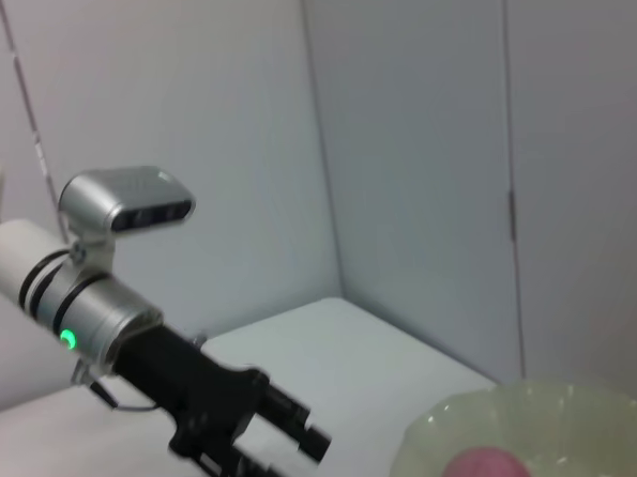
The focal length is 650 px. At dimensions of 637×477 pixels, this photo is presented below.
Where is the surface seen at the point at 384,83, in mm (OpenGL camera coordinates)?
(73, 170, -716)

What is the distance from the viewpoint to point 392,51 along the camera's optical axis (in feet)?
2.253

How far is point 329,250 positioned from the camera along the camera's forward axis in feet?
3.127

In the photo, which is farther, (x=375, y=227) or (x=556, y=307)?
(x=375, y=227)

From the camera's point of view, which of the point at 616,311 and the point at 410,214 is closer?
the point at 616,311

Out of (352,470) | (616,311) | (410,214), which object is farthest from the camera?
(410,214)

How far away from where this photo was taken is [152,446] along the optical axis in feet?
2.145

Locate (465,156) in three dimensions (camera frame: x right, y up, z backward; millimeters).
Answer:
(140, 78, -619)

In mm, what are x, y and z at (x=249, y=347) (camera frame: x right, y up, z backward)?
(-89, -141, -840)

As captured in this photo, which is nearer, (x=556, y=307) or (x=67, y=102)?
(x=556, y=307)

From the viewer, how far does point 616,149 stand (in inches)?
18.28

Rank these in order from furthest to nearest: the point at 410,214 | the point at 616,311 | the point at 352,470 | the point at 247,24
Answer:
the point at 247,24
the point at 410,214
the point at 352,470
the point at 616,311

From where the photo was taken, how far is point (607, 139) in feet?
1.538

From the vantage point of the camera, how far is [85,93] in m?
0.761

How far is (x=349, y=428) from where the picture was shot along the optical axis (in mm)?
629

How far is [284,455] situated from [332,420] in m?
0.064

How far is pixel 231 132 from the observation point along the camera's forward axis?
84.9cm

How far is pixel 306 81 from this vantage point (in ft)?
2.895

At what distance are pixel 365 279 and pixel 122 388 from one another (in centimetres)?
34.0

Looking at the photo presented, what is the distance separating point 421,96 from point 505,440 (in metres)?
0.339

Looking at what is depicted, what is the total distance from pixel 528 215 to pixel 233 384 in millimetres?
293

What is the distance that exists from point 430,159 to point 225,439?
375 millimetres

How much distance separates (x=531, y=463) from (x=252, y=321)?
1.569 ft
